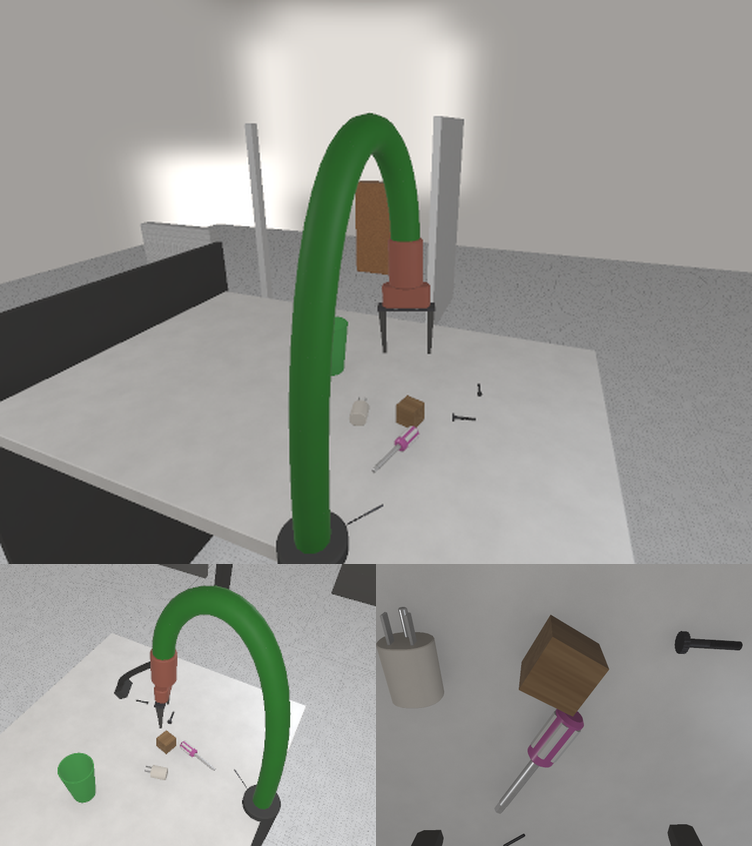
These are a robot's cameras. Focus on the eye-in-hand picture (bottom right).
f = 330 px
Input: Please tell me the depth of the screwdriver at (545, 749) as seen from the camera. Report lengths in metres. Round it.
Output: 0.23 metres
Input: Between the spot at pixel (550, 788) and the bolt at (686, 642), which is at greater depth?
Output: The spot at pixel (550, 788)
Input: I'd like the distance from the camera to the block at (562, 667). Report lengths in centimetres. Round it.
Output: 18 centimetres
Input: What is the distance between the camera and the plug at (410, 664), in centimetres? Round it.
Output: 19 centimetres
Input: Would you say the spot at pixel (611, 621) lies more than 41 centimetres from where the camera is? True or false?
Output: False
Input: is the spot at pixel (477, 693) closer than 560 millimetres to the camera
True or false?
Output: True
